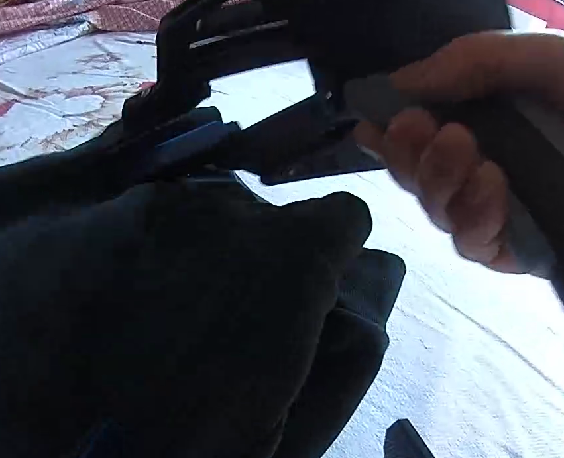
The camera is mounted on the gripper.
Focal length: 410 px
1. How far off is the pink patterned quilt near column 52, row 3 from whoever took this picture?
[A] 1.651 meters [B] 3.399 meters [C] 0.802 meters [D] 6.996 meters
[C] 0.802 meters
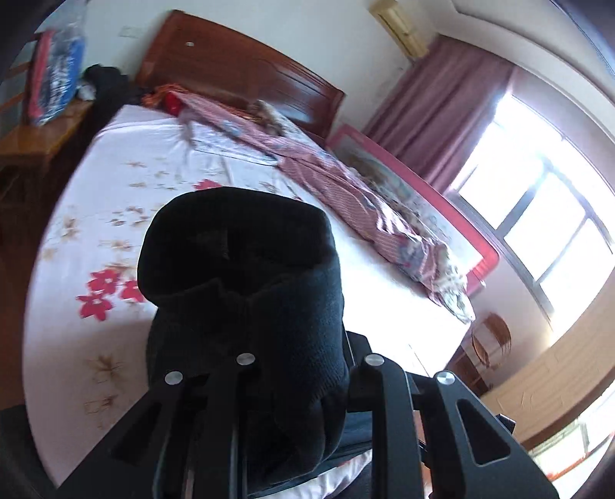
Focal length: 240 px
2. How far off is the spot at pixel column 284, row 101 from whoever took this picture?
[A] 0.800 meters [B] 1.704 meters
[B] 1.704 meters
